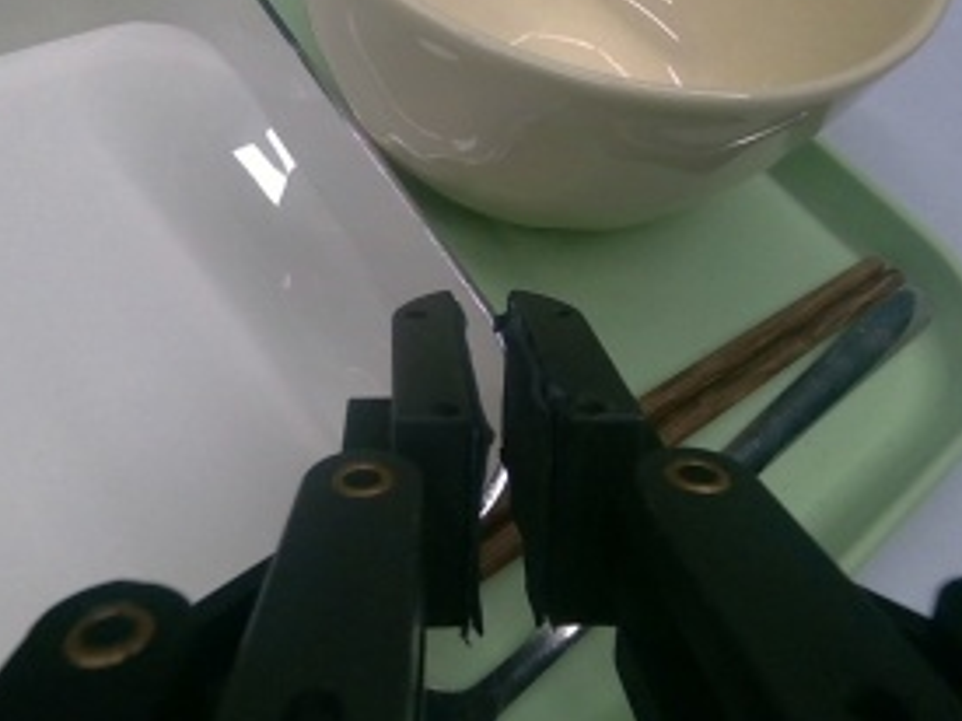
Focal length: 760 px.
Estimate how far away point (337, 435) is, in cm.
14.0
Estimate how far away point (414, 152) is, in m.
0.139
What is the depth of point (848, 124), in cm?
20.7
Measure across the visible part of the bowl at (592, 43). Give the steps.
True size ≈ 9.2 cm
Edge pixels: (327, 57), (904, 57)
Apparent size = 904 − 327 = 577 px
